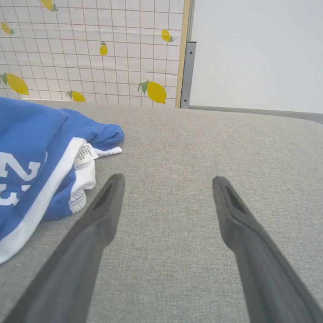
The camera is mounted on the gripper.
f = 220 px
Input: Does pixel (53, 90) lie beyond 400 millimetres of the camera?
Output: Yep.
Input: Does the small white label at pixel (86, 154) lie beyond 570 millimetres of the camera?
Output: Nope.
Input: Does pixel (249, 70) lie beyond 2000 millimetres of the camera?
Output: Nope.
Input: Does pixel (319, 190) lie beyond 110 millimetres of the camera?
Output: Yep.
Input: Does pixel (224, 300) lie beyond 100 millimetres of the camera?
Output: Yep.
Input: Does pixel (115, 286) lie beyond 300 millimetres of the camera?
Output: Nope.
